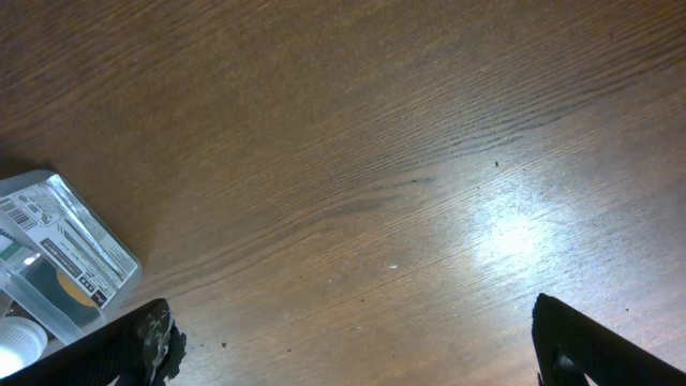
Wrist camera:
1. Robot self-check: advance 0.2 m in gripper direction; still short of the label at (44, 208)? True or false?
False
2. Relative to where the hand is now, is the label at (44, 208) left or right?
Left
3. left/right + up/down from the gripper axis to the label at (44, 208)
Left: 0.197 m, down: 0.034 m
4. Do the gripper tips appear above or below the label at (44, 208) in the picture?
Below
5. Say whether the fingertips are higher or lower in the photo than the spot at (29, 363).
Higher
